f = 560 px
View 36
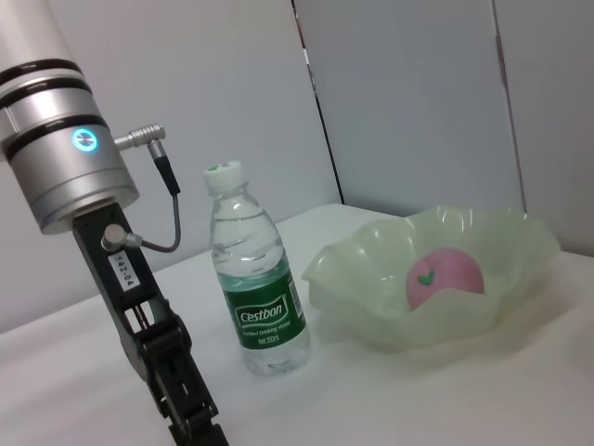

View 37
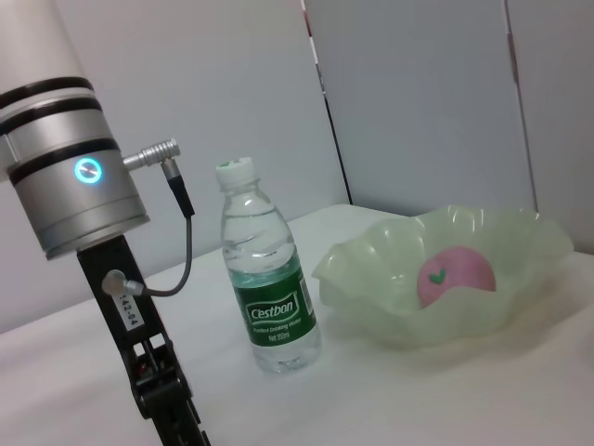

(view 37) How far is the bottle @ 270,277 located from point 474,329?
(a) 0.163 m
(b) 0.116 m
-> (a) 0.163 m
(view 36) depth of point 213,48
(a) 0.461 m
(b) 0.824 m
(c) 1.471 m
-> (b) 0.824 m
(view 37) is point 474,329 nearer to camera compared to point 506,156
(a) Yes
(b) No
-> (a) Yes
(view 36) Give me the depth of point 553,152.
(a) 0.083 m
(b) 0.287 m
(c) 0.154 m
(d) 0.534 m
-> (d) 0.534 m
